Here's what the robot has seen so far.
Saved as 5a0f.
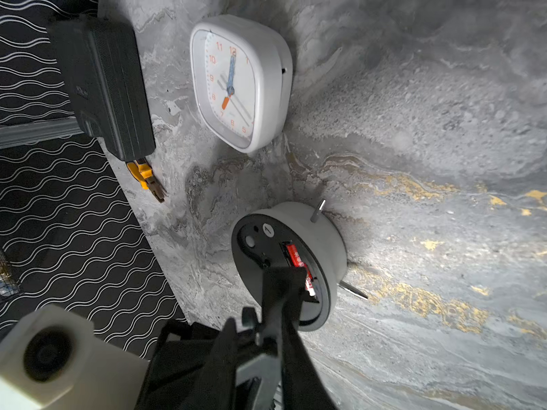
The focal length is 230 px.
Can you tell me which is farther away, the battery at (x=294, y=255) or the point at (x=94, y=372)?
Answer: battery at (x=294, y=255)
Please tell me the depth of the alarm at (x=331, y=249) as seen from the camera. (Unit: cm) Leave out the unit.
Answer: 20.2
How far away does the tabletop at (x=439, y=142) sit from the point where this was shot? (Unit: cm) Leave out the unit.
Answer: 15.0
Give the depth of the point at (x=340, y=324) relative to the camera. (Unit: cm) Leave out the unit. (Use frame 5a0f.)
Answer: 26.9
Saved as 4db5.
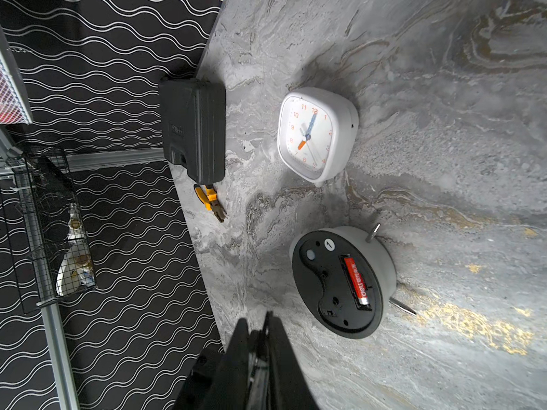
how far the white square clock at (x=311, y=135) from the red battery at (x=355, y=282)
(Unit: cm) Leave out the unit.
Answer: 15.9
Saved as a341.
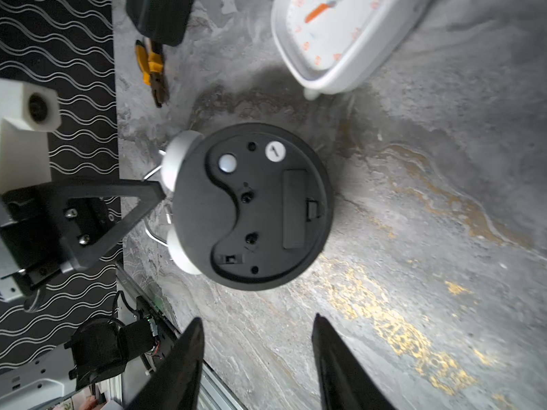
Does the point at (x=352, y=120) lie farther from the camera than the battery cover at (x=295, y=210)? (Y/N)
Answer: Y.
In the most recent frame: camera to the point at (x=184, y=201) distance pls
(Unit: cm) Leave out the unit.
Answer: 15.5
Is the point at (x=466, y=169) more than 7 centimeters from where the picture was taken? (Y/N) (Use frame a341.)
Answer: Y.
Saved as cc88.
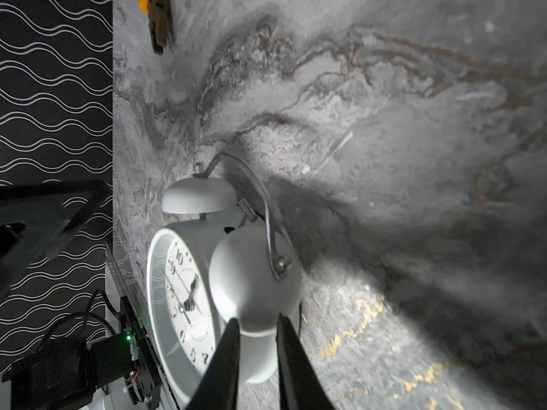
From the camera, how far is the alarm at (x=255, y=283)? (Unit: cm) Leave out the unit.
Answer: 10.0
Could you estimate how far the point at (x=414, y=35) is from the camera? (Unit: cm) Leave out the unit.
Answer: 9.1
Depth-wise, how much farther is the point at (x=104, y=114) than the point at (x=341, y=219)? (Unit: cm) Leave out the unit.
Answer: 38.5
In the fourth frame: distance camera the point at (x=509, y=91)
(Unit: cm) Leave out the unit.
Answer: 7.5
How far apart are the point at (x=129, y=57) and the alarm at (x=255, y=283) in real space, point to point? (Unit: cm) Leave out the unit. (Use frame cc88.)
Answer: 41.7
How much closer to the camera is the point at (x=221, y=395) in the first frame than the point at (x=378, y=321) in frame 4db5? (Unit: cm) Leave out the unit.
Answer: 17.1
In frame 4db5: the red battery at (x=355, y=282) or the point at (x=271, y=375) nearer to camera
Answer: point at (x=271, y=375)
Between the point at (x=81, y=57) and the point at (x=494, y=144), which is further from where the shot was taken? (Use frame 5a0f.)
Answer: point at (x=81, y=57)
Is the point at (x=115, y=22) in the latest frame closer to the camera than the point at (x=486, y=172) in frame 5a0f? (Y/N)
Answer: N.
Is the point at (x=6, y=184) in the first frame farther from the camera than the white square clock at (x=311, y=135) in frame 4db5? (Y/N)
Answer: Y.
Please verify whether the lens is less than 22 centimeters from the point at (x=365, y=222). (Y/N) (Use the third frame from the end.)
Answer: N.
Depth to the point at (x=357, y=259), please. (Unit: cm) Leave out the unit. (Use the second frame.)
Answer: 23.8
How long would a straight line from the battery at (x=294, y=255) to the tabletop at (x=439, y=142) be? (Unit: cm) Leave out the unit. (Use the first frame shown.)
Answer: 12.6
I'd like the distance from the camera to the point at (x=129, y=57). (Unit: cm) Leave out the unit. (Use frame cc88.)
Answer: 34.9
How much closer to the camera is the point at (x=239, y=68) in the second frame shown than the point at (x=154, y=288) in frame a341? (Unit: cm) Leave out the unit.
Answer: 10.0
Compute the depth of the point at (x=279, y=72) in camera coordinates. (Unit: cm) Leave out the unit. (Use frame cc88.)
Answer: 13.9
